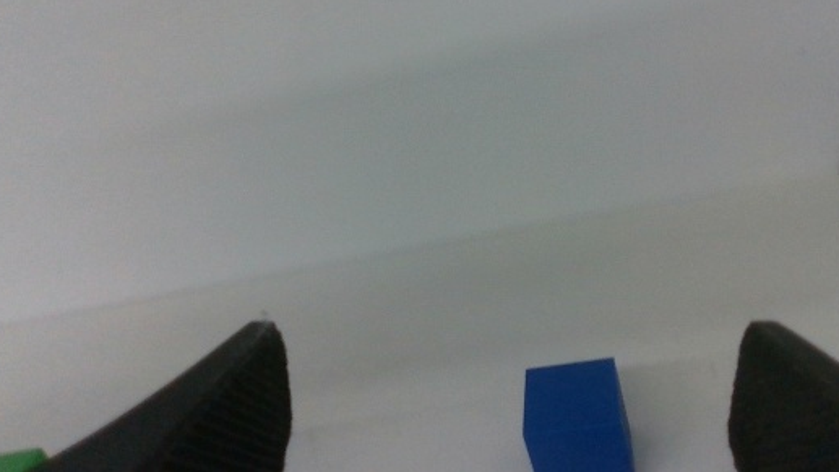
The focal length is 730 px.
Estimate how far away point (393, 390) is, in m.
0.490
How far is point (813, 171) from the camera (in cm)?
61.7
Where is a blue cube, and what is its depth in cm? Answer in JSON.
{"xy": [578, 417], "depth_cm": 35.7}
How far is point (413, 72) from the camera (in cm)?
62.3
